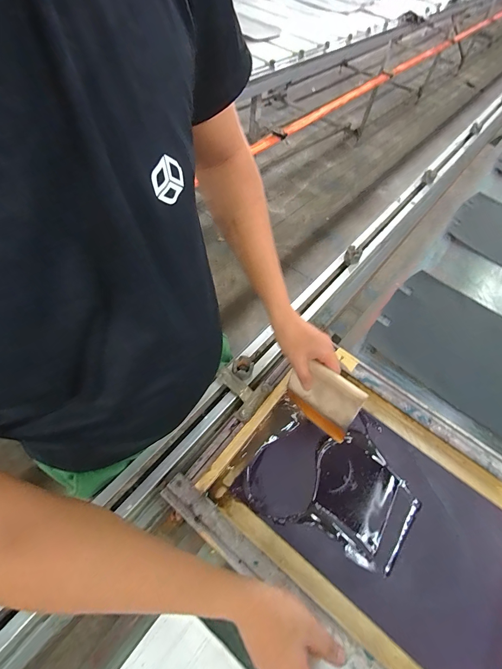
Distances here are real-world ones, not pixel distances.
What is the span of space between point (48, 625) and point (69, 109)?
559mm

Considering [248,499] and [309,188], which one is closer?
[248,499]

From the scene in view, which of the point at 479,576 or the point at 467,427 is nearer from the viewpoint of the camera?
the point at 479,576

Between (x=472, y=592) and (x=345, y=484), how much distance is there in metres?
0.211

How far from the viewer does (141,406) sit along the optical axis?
0.332 meters

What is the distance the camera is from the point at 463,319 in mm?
732

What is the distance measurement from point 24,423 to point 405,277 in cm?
80.6

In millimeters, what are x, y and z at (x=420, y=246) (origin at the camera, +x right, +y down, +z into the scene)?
(459, -237, 859)

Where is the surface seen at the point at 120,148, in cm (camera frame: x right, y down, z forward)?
(-7.9, -11.3, 19.2)

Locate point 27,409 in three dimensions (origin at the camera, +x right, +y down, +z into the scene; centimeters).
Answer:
(-16.3, 5.4, 23.1)

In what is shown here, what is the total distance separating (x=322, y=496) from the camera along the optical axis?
1.635 feet

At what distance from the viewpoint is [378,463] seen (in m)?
0.535

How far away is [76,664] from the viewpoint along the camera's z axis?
1.247 feet

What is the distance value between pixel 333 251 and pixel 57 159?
2.056m

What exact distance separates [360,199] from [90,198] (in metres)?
2.605

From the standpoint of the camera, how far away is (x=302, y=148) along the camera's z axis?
8.238 ft

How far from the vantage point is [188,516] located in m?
0.445

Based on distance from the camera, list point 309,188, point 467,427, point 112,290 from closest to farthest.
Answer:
1. point 112,290
2. point 467,427
3. point 309,188

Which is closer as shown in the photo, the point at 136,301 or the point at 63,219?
the point at 63,219

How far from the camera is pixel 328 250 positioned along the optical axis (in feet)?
6.794

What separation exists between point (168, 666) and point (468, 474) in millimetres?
510

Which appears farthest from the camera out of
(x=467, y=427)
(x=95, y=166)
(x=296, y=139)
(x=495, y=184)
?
(x=296, y=139)

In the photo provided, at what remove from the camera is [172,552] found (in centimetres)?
33.2
